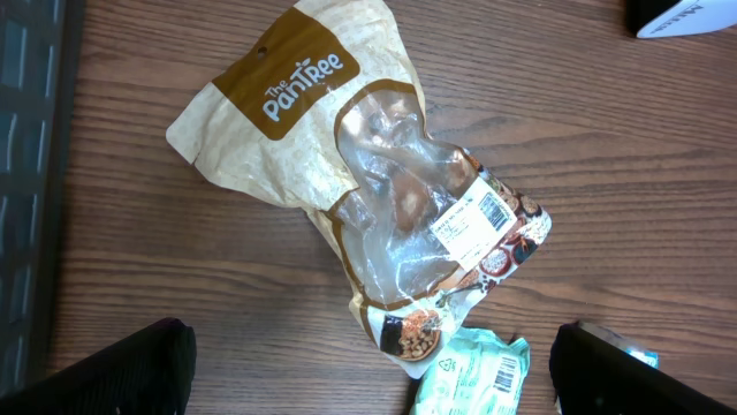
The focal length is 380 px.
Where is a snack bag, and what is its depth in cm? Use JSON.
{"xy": [297, 131], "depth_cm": 20.0}
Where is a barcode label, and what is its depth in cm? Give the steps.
Position in the image: (508, 368)
Edges: (502, 390), (509, 359)
Size in the image = √((509 − 502)² + (390 − 359)²) = 32 px
Real size ≈ 2.2 cm
Depth = focal length × real size / size in the image = 380 × 2.2 / 32 = 26.1 cm
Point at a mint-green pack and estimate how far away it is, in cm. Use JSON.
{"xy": [477, 372], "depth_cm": 25.9}
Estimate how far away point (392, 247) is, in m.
0.228
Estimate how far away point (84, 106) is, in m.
0.225
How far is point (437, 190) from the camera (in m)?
0.232
